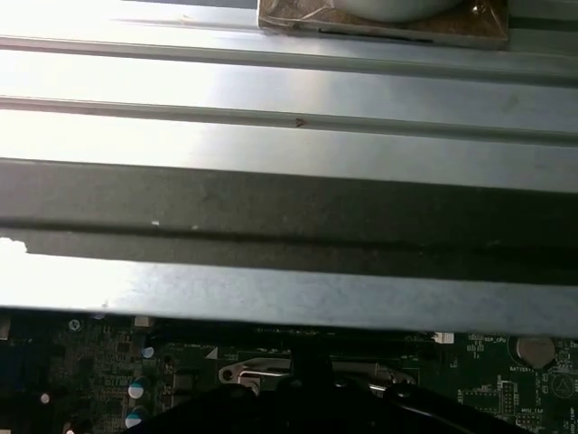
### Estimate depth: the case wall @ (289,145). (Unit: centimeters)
It's about 22.3cm away.

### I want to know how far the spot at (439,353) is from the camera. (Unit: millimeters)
Roughly 190mm from the viewpoint.

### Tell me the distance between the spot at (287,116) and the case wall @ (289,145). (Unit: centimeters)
I get 2.1cm.

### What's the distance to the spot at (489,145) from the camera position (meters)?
I'd estimate 0.222m.

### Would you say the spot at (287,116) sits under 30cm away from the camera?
Yes.

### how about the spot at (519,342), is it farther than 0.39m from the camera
No.

